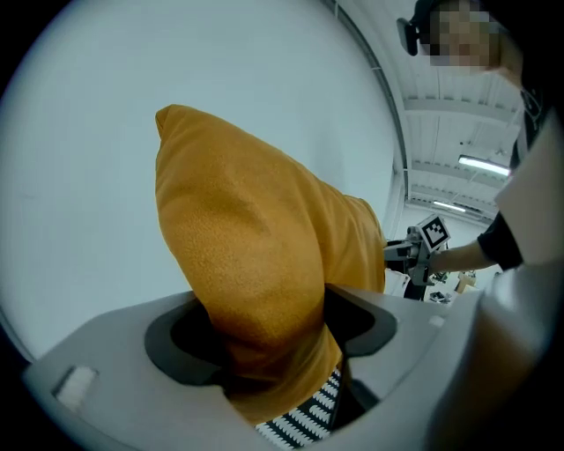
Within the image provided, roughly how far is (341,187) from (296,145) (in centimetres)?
33.5

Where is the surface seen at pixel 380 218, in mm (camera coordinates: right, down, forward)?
(1118, -70, 1297)

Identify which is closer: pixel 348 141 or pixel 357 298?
pixel 357 298

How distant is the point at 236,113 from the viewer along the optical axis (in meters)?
0.264

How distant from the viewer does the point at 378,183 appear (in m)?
1.012

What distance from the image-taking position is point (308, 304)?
6.7 cm

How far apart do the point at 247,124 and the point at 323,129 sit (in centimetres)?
32.9

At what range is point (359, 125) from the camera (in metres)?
0.626

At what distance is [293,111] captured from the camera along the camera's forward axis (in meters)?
0.355

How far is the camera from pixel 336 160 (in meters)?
0.540

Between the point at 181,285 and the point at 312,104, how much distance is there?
72.4 cm

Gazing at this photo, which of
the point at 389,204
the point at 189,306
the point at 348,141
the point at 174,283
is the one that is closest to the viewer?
the point at 189,306

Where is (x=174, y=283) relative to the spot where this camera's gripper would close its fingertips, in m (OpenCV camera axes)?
(-0.277, 0.093, 0.155)

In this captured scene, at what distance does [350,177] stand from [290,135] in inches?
17.44

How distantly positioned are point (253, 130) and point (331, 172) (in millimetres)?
376

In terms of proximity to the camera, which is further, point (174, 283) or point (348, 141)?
point (348, 141)

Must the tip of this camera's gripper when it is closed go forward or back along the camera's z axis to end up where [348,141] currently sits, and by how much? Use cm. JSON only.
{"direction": "forward", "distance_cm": 46.4}

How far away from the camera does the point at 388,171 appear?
1208mm

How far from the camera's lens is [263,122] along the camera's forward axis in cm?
31.3

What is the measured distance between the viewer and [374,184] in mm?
946

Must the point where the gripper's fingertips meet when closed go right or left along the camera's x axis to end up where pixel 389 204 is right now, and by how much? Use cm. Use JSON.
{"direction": "right", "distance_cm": 241.0}

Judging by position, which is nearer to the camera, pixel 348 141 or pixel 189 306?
pixel 189 306

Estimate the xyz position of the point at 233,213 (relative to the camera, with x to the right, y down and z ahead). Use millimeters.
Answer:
(-23, -5, 61)

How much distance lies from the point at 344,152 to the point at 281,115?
385 millimetres

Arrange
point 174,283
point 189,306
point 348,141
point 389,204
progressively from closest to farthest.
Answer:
point 189,306, point 174,283, point 348,141, point 389,204

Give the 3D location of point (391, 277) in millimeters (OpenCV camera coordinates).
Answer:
(1209, 579, 1151)

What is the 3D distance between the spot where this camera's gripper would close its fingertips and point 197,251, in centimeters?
8.4
